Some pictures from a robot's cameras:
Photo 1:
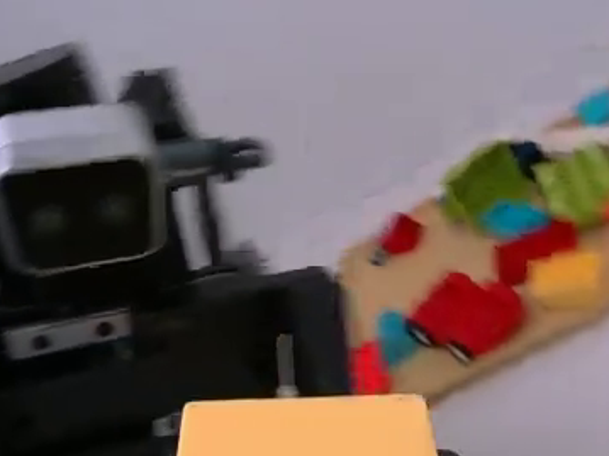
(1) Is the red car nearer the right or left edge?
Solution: right
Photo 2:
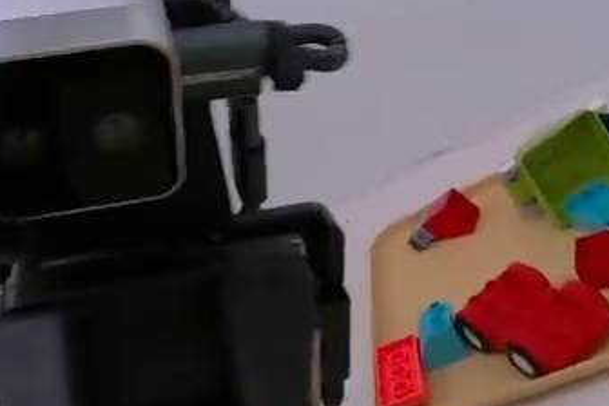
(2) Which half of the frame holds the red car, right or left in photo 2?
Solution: right
